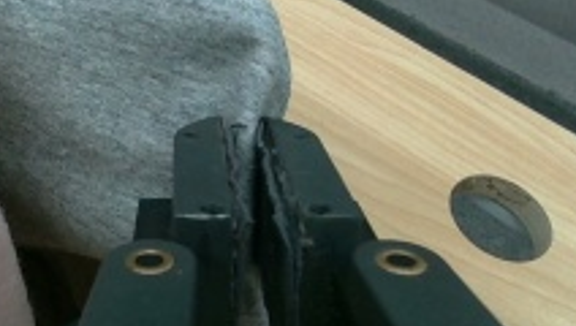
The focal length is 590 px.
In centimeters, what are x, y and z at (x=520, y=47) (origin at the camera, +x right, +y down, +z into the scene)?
(50.5, -25.8, 139.2)

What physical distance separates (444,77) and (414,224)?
11.1cm

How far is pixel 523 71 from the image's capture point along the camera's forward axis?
133.9cm

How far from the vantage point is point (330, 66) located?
1.161 feet

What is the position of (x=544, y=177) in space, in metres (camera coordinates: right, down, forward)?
(0.131, 0.007, 0.333)

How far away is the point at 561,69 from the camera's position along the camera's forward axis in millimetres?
1366

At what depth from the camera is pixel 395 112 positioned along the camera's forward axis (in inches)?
13.42

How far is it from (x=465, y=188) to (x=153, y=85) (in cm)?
23.4

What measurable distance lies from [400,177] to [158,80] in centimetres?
21.1

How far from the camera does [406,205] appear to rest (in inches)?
11.91

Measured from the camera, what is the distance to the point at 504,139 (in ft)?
1.132

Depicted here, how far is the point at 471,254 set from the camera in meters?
0.293

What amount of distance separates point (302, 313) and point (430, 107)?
0.935 feet

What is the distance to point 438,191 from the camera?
0.313 m

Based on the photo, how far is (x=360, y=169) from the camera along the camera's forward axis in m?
0.310

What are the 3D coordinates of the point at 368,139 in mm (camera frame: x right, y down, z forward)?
(41, -13, 324)
